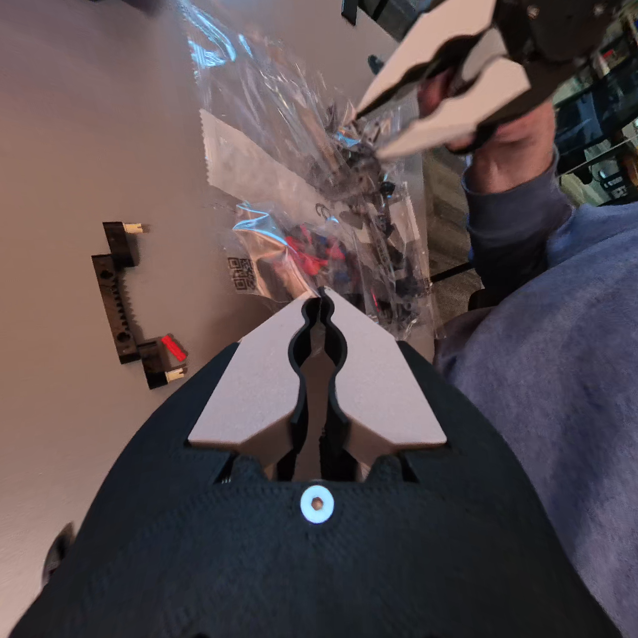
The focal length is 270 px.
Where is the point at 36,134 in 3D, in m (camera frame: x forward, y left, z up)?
(0.135, 0.142, 0.093)

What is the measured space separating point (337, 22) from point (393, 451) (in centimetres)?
41.7

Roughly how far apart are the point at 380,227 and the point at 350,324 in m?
0.145

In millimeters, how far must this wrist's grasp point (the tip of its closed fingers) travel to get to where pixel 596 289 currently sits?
222

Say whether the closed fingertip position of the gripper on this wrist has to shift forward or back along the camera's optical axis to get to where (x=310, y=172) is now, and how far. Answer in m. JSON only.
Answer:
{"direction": "forward", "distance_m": 0.024}

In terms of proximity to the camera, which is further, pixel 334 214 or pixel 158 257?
pixel 334 214

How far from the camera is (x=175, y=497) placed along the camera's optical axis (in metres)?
0.054

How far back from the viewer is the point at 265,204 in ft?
0.477

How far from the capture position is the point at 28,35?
0.142 meters

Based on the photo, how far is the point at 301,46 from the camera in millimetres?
250

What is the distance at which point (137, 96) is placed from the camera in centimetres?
16.4

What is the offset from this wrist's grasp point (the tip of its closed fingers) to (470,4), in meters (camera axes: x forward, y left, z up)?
(0.009, -0.091, 0.174)

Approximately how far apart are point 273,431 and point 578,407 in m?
0.209

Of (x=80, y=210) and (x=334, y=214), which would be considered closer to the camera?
(x=80, y=210)

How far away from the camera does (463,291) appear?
1622 millimetres

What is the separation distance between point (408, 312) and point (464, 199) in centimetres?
205.7

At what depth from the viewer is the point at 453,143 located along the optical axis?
21.1 centimetres

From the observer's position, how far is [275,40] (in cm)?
23.4

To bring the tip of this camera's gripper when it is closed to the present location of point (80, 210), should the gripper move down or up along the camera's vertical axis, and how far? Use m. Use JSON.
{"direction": "up", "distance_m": 0.040}

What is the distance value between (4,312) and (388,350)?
0.532 feet

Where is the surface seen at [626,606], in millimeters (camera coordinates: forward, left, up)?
(133, -153, -143)

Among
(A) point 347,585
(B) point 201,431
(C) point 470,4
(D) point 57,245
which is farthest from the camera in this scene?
(C) point 470,4

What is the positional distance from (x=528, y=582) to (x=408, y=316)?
7.99 inches

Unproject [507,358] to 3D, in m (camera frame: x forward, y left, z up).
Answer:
(0.211, -0.148, -0.031)

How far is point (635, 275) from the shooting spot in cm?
19.7

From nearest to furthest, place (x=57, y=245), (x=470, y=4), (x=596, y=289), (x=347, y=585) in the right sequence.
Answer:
1. (x=347, y=585)
2. (x=57, y=245)
3. (x=470, y=4)
4. (x=596, y=289)
